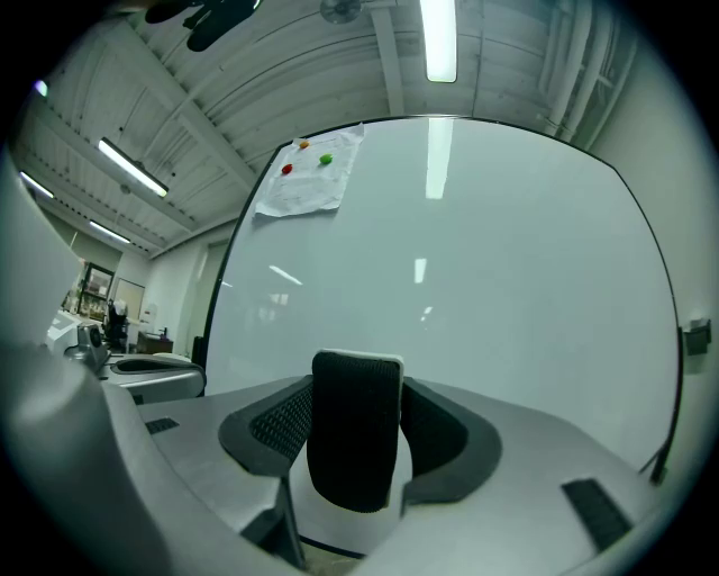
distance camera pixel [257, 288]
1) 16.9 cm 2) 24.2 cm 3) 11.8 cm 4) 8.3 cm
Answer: 2)
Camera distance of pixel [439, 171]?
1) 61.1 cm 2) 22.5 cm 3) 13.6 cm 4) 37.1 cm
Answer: 2)
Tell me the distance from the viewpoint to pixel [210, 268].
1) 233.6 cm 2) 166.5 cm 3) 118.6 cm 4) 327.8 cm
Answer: 1)
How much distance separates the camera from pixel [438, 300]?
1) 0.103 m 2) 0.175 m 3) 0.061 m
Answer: 2)
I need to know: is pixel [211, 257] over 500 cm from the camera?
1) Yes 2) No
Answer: 2)
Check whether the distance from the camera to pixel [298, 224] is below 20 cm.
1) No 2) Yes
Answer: 1)
